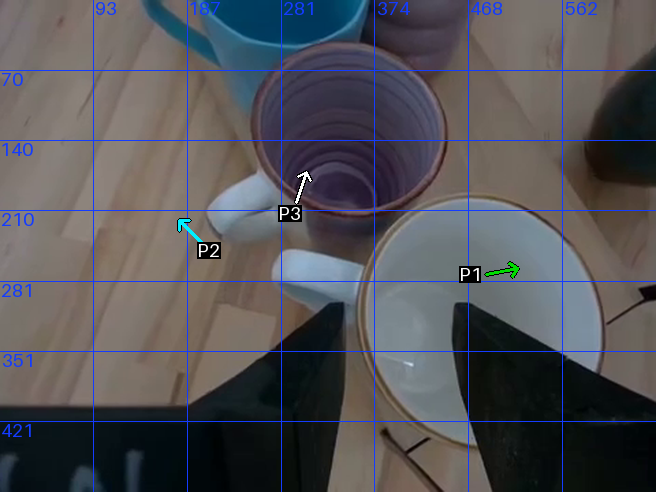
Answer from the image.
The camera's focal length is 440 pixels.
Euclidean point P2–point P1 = 9 inches.
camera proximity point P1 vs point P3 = Point P1.
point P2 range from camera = 13 inches.
